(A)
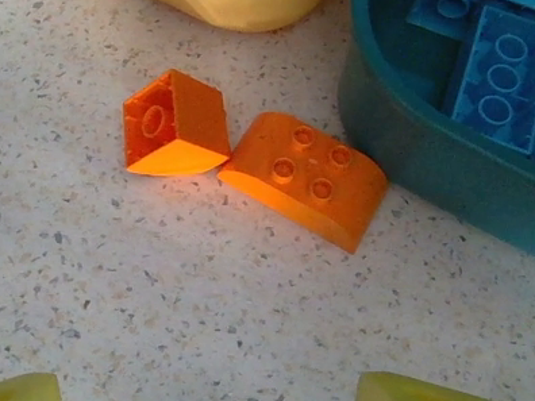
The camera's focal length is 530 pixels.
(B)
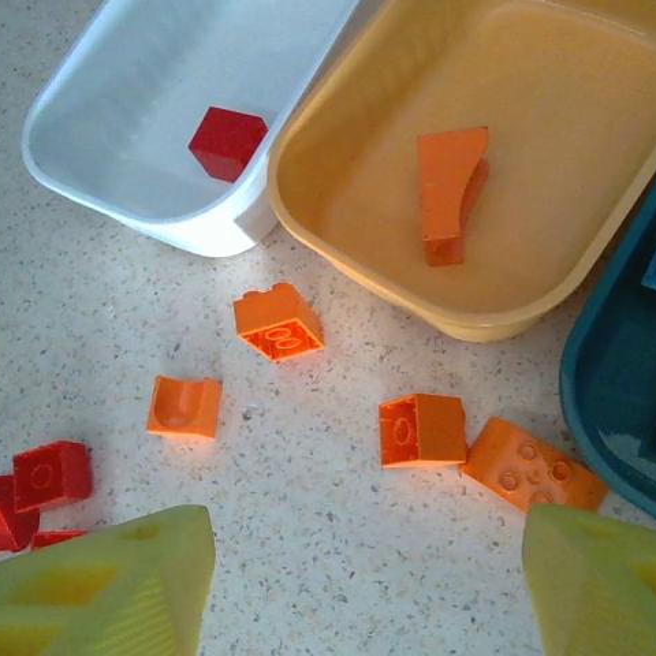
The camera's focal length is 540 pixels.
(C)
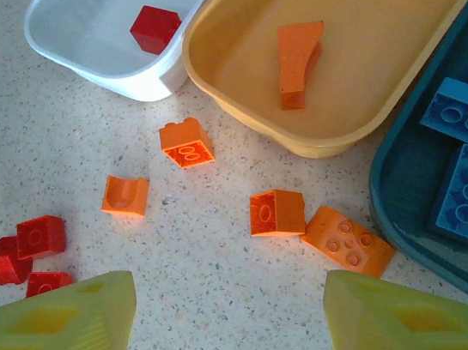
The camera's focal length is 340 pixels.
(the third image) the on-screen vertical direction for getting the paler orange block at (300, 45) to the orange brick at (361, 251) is down
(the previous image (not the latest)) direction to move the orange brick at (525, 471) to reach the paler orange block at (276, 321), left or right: left
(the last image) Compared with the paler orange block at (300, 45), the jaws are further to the left in the image.
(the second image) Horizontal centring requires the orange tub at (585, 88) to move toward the left.
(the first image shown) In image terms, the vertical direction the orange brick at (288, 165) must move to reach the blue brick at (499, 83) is up.
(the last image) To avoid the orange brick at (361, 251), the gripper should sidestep left.
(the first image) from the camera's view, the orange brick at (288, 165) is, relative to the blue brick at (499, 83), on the left.
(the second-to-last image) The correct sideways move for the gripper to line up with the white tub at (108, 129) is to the left.
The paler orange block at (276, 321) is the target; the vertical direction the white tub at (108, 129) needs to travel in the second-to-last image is down.
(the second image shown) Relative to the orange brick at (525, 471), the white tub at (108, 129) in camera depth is farther.
